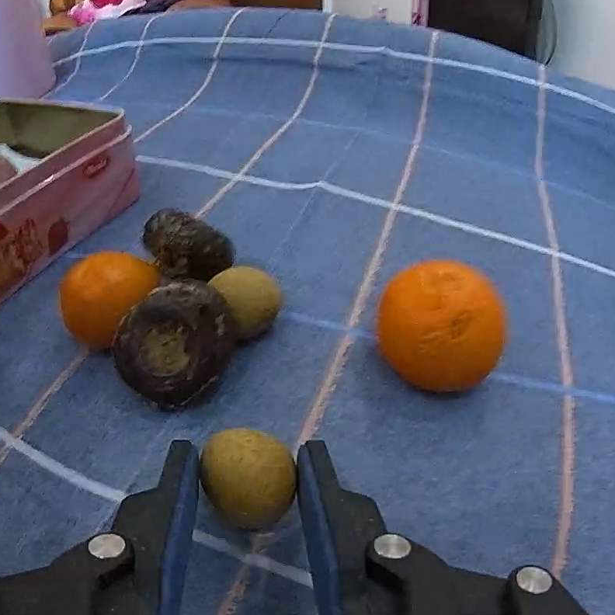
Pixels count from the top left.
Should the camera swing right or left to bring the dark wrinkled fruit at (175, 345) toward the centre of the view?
left
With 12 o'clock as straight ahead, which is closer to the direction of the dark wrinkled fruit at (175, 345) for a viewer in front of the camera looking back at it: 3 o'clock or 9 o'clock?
3 o'clock
